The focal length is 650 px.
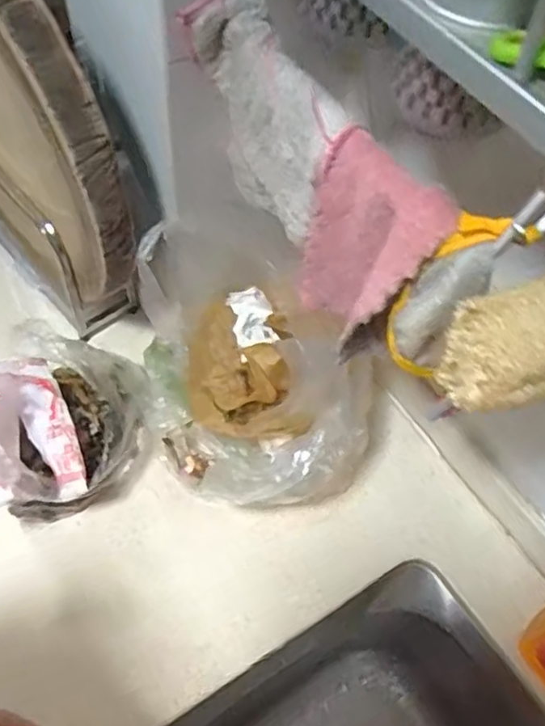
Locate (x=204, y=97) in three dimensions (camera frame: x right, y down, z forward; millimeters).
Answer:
(-56, -220, 546)

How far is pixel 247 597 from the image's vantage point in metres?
0.628

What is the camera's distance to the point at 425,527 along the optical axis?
2.238 feet

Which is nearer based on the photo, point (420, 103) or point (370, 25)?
point (420, 103)

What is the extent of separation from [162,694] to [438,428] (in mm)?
386

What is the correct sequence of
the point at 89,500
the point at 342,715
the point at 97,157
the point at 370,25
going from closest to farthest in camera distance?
1. the point at 370,25
2. the point at 97,157
3. the point at 89,500
4. the point at 342,715

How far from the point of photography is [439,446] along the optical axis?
707 millimetres

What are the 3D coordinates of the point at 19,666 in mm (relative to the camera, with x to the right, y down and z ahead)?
(-234, 282, 591)

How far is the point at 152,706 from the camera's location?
57.2 centimetres

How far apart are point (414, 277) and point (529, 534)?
40.4cm

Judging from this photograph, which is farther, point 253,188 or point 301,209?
point 253,188

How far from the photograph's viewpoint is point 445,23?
34.5cm

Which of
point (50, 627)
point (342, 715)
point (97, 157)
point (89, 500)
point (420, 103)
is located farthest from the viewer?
point (342, 715)

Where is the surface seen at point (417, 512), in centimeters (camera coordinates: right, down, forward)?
(15.7, 16.2, 69.0)

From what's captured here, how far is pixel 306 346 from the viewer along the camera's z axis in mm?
634

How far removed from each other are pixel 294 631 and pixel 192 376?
28.2cm

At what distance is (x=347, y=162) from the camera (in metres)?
0.407

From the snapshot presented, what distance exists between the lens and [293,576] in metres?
0.643

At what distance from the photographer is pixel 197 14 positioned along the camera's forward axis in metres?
0.440

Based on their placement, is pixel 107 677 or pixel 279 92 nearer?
pixel 279 92

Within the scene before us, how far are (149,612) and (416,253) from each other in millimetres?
446

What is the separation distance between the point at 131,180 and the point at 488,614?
81.2 cm

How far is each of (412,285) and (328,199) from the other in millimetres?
87
